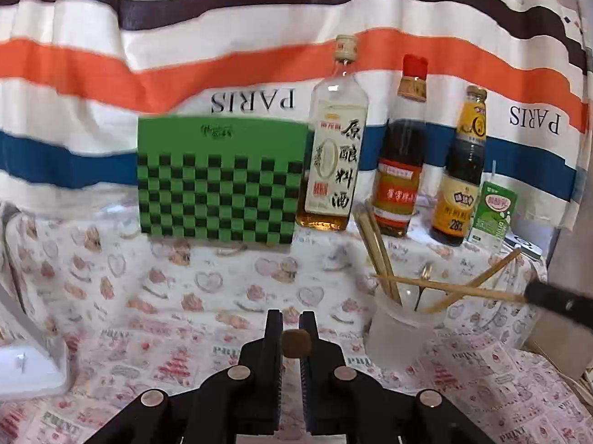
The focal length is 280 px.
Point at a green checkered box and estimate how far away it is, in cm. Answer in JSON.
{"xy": [220, 185], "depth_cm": 26.9}
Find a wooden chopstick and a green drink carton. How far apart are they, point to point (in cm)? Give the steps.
Wooden chopstick: pixel (296, 343), depth: about 9.3 cm
Green drink carton: pixel (493, 212), depth: about 36.3 cm
Gap across the image: about 34.6 cm
Depth gap = 36.3 - 9.3 = 27.0 cm
Straight-line distance = sqrt(gap across the image^2 + depth gap^2) = sqrt(34.6^2 + 27.0^2) = 43.9 cm
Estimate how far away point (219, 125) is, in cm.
24.2
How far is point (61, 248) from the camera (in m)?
0.30
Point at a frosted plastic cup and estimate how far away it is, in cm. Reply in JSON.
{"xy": [402, 339], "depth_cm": 30.1}
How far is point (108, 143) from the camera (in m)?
0.29
